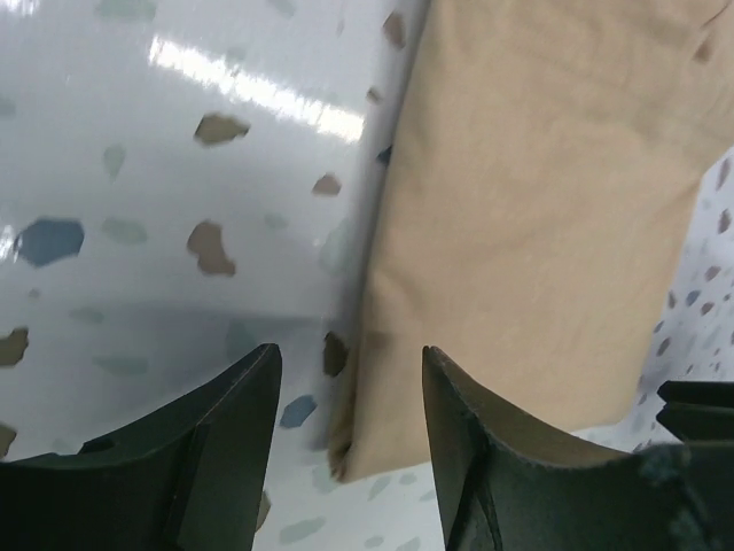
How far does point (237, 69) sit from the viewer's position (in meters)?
0.126

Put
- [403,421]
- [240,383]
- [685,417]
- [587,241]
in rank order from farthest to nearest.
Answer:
[685,417] → [587,241] → [403,421] → [240,383]

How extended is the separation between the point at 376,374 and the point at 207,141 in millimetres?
101

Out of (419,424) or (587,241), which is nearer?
(419,424)

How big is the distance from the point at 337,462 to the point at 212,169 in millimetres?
124

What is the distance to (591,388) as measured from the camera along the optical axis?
264 mm

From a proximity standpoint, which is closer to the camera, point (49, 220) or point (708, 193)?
point (49, 220)

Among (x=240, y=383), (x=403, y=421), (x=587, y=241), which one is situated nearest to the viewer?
(x=240, y=383)

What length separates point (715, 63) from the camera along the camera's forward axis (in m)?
0.245

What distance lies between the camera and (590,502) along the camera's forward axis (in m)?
0.043

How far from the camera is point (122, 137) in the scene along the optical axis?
0.116m

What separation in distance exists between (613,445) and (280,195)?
0.316 metres

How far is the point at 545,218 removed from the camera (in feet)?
0.686

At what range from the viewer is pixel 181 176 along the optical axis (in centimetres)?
12.6

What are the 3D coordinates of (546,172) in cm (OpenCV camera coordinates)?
(7.8, -4.8, 20.2)

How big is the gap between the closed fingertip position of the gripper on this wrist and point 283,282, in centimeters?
3.3

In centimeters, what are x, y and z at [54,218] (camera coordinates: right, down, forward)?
(-8.2, -1.6, 11.4)

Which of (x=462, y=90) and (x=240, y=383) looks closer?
(x=240, y=383)

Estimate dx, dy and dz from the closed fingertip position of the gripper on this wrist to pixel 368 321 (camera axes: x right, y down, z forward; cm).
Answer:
(0.6, -0.9, 1.7)

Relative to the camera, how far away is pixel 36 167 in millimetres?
109

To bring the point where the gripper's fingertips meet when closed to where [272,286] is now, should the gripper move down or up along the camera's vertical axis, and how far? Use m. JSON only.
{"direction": "up", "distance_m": 0.022}

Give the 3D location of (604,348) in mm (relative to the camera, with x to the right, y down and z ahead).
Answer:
(136, 41, 261)

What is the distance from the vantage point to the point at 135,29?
111mm

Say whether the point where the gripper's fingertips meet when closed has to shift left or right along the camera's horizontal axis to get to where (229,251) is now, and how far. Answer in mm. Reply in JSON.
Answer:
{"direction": "left", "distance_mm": 37}

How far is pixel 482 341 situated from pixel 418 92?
11.0 cm

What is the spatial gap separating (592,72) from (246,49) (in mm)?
156

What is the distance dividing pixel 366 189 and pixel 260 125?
0.042 m
